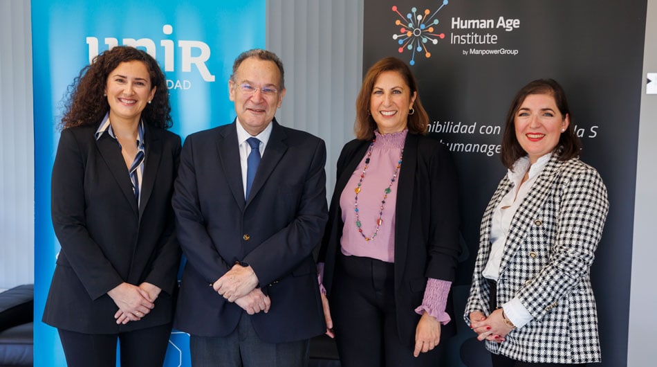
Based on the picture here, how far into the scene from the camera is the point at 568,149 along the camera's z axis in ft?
6.86

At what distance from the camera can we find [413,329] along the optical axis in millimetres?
2143

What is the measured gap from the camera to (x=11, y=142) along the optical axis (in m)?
4.14

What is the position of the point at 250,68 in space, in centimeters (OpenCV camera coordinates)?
(-30, -44, 207)

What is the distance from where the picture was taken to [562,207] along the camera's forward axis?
1931 mm

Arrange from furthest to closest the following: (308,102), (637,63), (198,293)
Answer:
(308,102), (637,63), (198,293)

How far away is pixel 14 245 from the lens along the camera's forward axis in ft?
13.7

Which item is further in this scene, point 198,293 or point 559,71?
point 559,71

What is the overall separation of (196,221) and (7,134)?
9.59 ft

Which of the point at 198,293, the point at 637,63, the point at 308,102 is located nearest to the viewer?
the point at 198,293

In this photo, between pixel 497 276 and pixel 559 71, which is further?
pixel 559 71

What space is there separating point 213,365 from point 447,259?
99 cm

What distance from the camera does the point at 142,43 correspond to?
105 inches

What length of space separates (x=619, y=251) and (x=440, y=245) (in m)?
1.13

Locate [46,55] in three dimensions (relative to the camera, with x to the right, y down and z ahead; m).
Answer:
(-1.39, -0.63, 2.66)

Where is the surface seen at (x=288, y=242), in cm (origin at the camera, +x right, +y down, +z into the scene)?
(-14, 21, 196)

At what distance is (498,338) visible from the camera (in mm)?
2061

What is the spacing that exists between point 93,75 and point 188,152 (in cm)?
56

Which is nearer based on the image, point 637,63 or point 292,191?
point 292,191

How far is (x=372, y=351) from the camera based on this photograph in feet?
7.26

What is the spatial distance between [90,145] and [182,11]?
93 cm

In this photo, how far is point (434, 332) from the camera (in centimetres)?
214

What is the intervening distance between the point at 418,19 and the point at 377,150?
0.92 metres
